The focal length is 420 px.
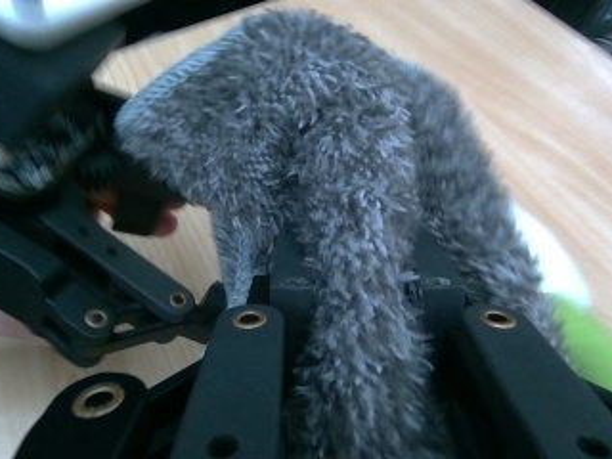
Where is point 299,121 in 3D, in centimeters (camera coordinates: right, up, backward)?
(-0.1, 2.5, -9.5)

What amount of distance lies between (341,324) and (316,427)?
18 millimetres

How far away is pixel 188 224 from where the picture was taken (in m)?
0.276

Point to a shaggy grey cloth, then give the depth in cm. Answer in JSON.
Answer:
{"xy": [331, 152], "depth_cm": 9.0}

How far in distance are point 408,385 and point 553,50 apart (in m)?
0.396

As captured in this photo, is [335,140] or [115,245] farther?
[115,245]

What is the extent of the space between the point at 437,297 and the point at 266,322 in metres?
0.031

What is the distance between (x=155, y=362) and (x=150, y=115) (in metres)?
0.173

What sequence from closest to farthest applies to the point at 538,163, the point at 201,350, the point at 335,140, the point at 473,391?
the point at 473,391
the point at 335,140
the point at 201,350
the point at 538,163

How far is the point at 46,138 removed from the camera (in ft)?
0.424

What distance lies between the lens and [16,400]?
224 millimetres

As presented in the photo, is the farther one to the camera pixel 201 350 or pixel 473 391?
pixel 201 350

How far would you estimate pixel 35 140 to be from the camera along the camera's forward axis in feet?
0.413

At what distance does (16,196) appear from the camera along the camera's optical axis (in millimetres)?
114

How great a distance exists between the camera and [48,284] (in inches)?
4.18

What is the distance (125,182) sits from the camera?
155 mm

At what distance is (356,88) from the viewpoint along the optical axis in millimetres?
95

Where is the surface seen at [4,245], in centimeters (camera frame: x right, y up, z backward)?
(-7.5, -0.4, -10.4)
